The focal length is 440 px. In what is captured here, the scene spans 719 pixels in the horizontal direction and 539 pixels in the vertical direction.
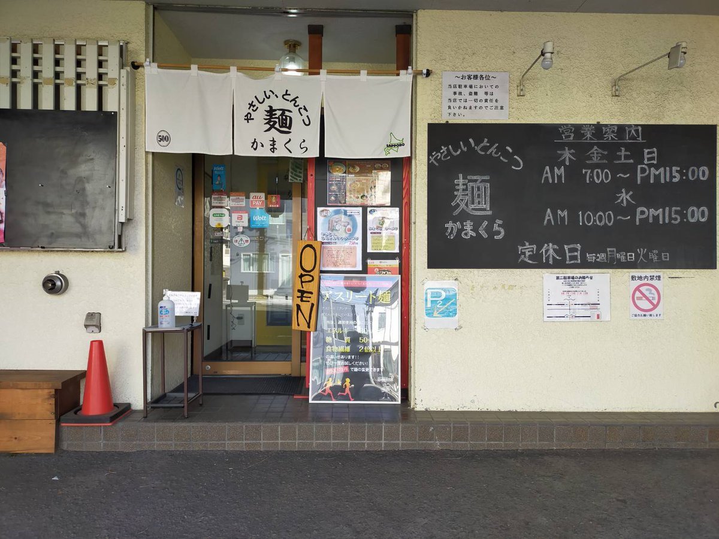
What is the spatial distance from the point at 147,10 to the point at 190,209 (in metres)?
2.22

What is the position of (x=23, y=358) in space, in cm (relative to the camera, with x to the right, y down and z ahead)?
(-324, 86, 428)

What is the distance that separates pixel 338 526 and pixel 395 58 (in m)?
5.03

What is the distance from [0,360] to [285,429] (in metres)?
2.85

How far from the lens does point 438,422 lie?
408cm

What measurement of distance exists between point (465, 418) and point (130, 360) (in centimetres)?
329

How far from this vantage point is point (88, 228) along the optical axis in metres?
4.20

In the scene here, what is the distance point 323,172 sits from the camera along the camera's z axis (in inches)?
189

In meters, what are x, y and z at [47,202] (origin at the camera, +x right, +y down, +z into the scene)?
(-2.94, -0.63, 4.18)

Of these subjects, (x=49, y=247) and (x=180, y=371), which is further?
(x=180, y=371)

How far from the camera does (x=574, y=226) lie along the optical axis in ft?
14.5

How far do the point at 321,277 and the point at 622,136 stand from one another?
3.36 m

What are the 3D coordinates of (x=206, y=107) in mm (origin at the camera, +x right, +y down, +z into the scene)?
(-1475, -1562, 4277)

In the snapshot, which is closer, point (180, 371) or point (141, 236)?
point (141, 236)

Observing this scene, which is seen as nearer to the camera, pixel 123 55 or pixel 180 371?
pixel 123 55

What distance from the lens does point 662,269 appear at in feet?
14.6

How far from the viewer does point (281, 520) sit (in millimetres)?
2967

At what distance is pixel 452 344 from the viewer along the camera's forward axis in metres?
4.42

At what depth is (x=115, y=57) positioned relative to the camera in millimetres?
4203

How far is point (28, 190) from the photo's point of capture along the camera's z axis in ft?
13.7

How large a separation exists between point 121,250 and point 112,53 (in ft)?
6.14
